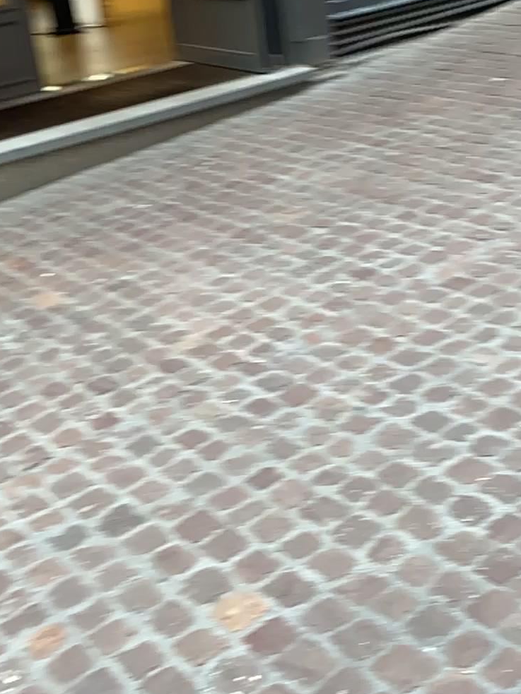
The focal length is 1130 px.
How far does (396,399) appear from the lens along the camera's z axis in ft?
9.72

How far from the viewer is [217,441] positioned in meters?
2.95

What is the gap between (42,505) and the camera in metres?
2.83

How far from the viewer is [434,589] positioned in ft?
7.38

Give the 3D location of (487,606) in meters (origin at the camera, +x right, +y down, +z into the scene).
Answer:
(0.44, 0.50, 2.17)

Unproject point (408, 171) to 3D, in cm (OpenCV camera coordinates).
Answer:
(60, -71, 457)

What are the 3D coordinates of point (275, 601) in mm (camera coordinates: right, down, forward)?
(31, 522, 2322)

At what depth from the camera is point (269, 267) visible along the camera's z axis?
3960 mm

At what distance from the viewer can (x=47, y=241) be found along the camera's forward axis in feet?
15.2

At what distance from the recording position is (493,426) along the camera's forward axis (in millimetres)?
2750

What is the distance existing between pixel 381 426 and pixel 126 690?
3.29 feet

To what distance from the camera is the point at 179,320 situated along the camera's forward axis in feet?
12.1

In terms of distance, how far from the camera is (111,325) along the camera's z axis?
3.76 m
